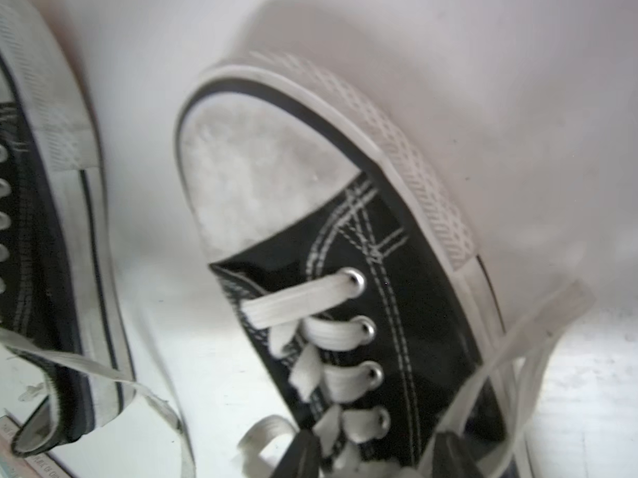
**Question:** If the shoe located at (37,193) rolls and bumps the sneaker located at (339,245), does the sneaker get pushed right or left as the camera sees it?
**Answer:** right

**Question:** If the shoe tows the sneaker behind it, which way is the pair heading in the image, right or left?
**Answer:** left

